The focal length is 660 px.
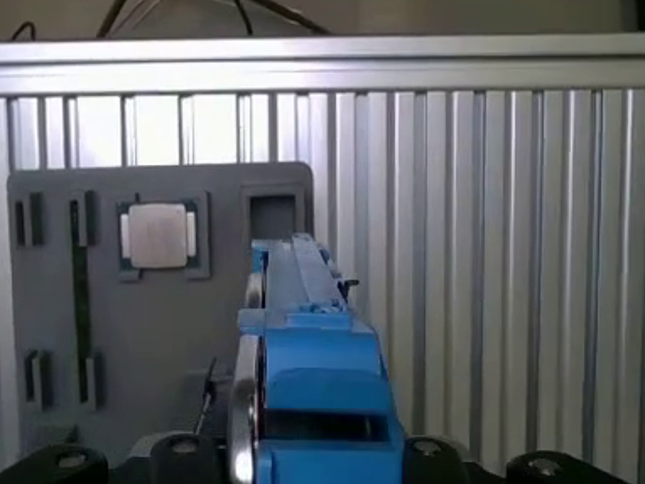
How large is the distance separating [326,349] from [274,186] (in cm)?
32.6

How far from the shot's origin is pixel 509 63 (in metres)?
0.464

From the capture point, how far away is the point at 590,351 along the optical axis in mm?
492

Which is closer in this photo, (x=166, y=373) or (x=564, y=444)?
(x=166, y=373)

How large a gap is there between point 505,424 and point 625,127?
0.730 feet

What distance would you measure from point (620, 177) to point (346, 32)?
857 mm

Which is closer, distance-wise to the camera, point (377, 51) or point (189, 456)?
point (189, 456)

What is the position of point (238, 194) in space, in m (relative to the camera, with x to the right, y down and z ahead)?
(-0.057, -0.032, 0.441)

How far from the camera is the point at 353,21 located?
123.8 cm

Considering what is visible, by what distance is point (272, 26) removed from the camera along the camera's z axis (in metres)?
1.136

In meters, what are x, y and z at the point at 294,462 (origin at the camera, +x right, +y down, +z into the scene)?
(-0.004, 0.031, 0.096)

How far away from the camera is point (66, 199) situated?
405 mm

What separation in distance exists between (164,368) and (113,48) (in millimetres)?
222

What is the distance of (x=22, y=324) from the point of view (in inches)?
17.29

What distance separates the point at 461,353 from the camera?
18.93 inches

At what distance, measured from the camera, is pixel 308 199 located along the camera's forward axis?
0.450 metres

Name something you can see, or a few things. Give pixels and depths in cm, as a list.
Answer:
- processor chip [156,233]: 42.6 cm
- ribbed aluminium table [542,260]: 47.9 cm
- grey fixture [53,295]: 43.7 cm

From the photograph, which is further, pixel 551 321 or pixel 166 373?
pixel 551 321
